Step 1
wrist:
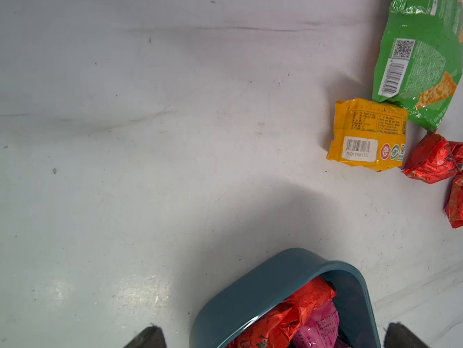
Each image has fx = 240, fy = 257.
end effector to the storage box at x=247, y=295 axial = 7.0 cm
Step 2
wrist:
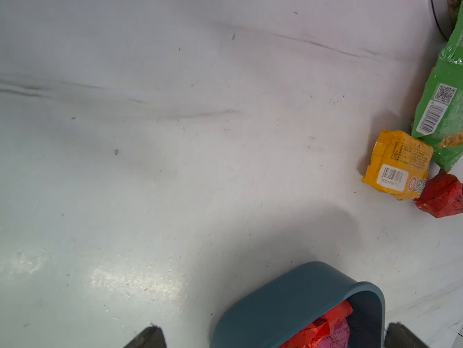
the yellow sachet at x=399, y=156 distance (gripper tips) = 20.2 cm
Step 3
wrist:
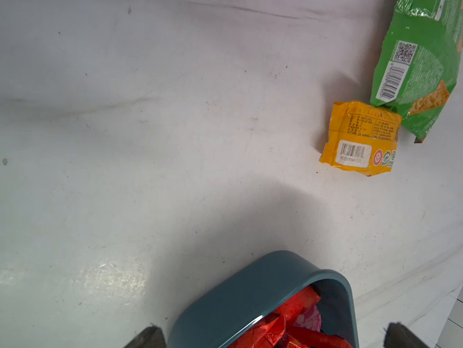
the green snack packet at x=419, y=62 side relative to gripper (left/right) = Right
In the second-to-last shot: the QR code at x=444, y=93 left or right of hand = Right
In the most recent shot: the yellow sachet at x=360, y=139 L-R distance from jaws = 8.6 cm to the right
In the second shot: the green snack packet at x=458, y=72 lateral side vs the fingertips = Right
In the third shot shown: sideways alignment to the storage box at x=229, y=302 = 2.5 cm to the left
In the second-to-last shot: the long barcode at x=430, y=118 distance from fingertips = 25.2 cm
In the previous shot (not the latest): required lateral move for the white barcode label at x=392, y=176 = Right
